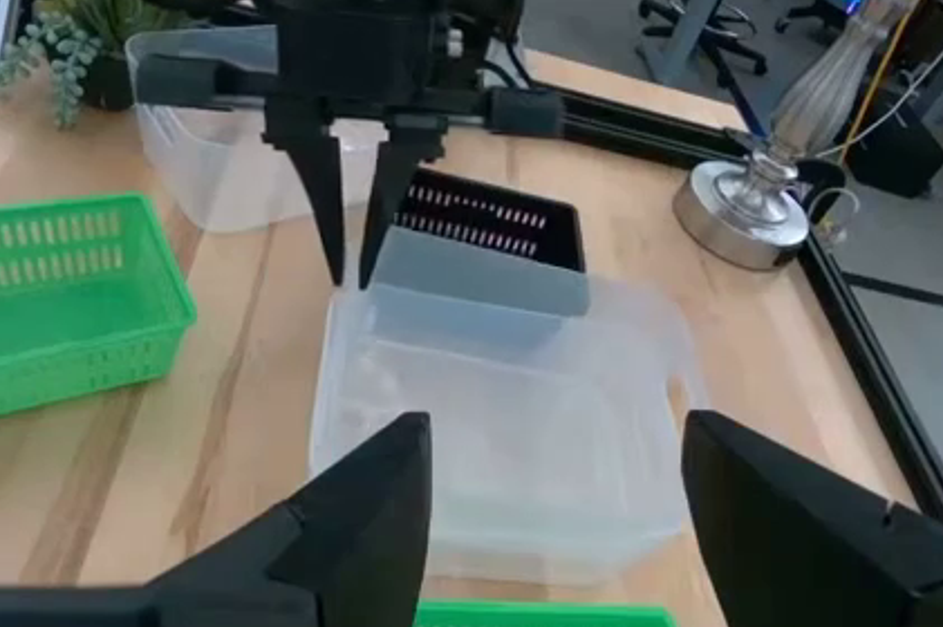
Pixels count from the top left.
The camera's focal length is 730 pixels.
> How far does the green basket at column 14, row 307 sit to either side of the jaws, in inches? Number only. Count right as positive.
-11.3
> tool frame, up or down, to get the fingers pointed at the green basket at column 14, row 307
down
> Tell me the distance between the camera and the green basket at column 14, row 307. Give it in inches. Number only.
16.5
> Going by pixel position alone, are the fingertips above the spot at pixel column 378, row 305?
no
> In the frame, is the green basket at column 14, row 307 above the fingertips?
yes
